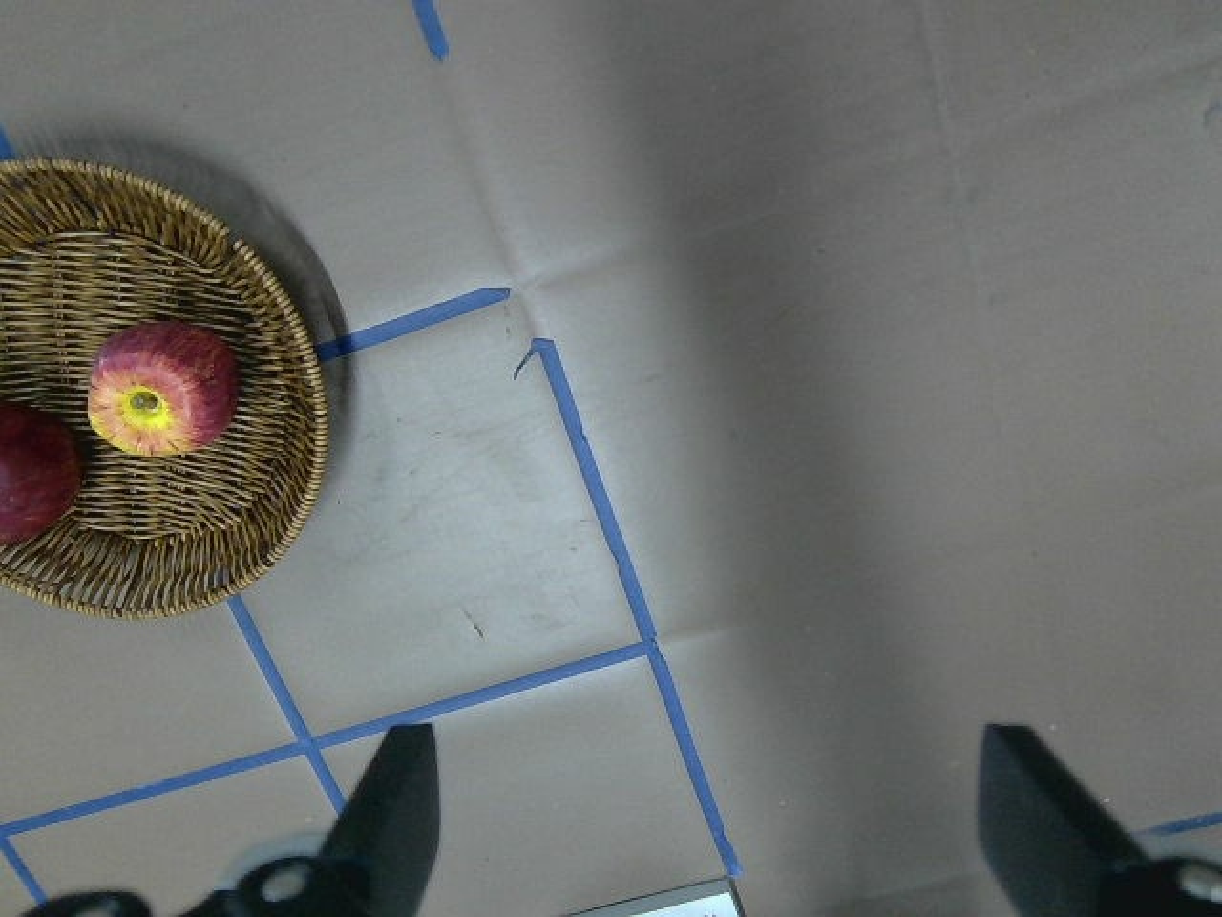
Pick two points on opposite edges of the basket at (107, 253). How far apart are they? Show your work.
True span: about 24.0 cm
Opposite edges: (164, 188), (164, 616)
Span in the image = 616 - 188 = 428 px
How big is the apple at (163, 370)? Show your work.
True span: about 6.7 cm
Opposite edges: (163, 321), (163, 455)
Span in the image = 455 - 321 = 134 px
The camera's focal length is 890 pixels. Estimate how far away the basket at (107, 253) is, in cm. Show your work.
Depth = focal length * true span / span in the image = 890 * 24.0 / 428 = 49.9 cm
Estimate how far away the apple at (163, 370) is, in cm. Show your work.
Depth = focal length * true span / span in the image = 890 * 6.7 / 134 = 44.5 cm
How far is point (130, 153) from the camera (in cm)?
46.9
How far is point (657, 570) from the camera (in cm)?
54.9
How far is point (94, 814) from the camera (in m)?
0.613
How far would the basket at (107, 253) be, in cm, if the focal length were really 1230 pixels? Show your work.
Depth = focal length * true span / span in the image = 1230 * 24.0 / 428 = 69.0 cm
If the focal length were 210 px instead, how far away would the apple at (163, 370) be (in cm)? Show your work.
Depth = focal length * true span / span in the image = 210 * 6.7 / 134 = 10.5 cm
